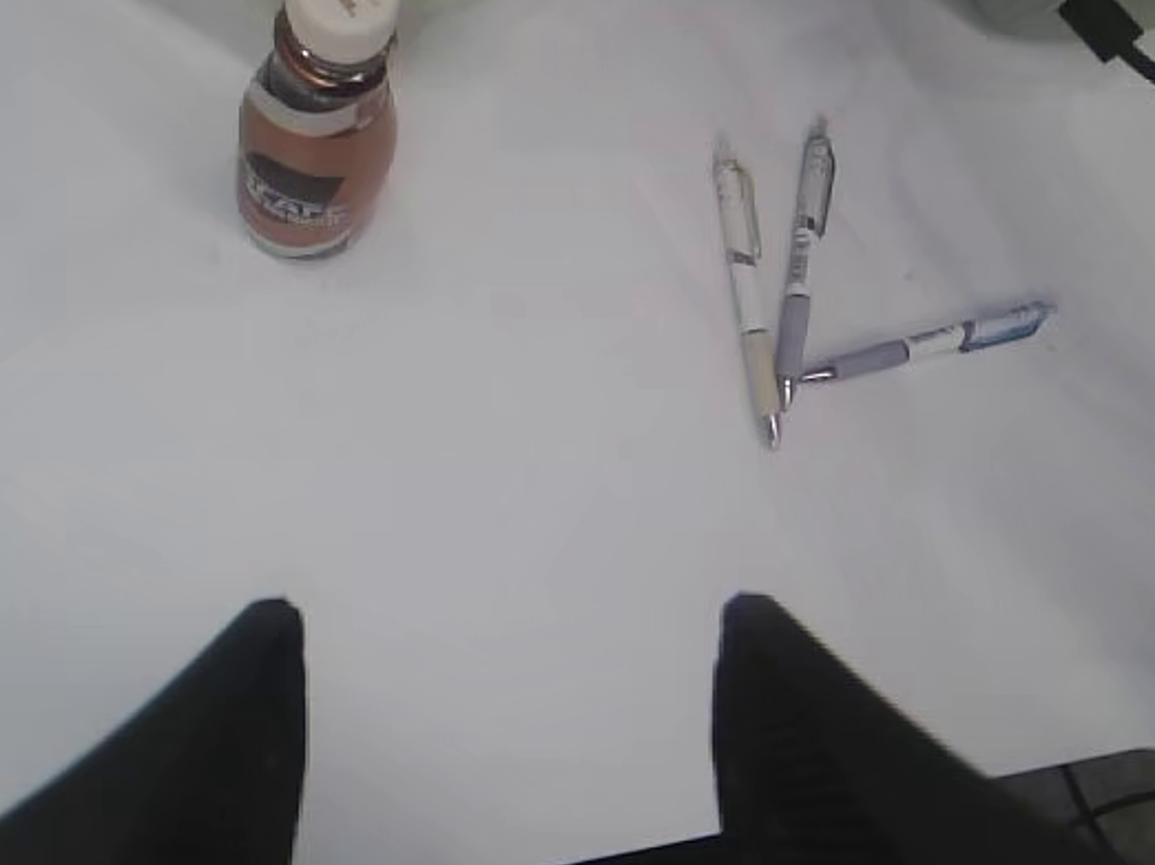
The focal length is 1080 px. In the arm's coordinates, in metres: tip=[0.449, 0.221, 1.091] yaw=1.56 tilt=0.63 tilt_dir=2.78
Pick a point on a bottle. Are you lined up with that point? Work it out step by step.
Bottle: pixel (317, 109)
Going straight down, the gripper lands at: (295, 641)
Offset right in the picture: about -0.011 m (measured parallel to the ground, though from here the point appears right of the landing spot)
Offset up in the picture: about 0.169 m
Picture right, in the arm's axes = (cos(yaw), sin(yaw)) = (cos(1.56), sin(1.56)) = (0.011, 1.000)
Picture up, in the arm's axes = (-sin(yaw), cos(yaw)) = (-1.000, 0.011)
Move = offset right * picture right + offset up * picture up = -0.011 * (0.011, 1.000) + 0.169 * (-1.000, 0.011) = (-0.169, -0.009) m
New position = tip + move = (0.449, 0.221) + (-0.169, -0.009) = (0.280, 0.212) m
Distance to move = sqrt((-0.169)^2 + (-0.009)^2) = 0.169 m
Lined up (within 0.02 m)? 0.169 >= 0.02, so no
